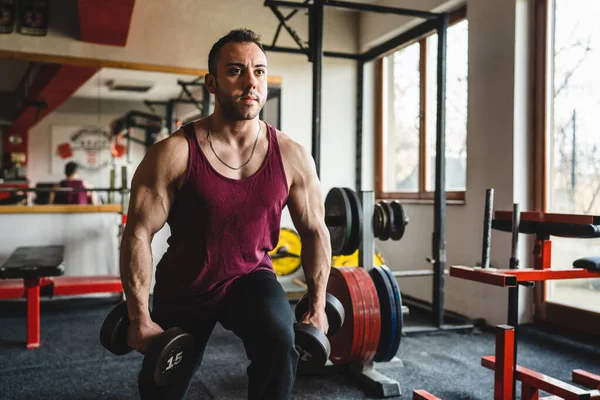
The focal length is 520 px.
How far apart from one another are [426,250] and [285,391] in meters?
2.96

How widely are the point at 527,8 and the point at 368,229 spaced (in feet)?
5.85

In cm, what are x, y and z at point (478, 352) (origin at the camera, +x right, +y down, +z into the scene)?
(98, 84, 287)

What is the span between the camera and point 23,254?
3.34m

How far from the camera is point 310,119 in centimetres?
471

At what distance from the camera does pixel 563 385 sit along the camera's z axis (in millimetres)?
2025

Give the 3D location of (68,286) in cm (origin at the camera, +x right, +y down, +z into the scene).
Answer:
(-142, 53, 321)

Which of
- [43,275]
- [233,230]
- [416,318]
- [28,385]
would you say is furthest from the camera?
[416,318]

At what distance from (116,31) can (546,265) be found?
10.4 feet

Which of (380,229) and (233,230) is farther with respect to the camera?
(380,229)

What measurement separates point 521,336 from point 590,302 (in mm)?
428

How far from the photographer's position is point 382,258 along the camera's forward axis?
3889mm

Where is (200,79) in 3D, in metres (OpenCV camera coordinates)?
(-0.81, -0.98, 4.27)

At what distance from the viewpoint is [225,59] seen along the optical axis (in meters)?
1.45

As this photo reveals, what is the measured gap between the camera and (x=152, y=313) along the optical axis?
4.84ft

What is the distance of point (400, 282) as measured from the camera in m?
4.38

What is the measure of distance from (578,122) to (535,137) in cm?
26

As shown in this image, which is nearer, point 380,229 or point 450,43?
point 380,229

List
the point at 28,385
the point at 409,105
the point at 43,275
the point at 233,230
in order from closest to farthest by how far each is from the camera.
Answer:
the point at 233,230 → the point at 28,385 → the point at 43,275 → the point at 409,105

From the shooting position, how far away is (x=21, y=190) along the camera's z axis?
3.76 meters

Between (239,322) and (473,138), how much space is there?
8.71 feet

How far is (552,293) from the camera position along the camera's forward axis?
3189mm

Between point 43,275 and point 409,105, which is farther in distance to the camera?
point 409,105
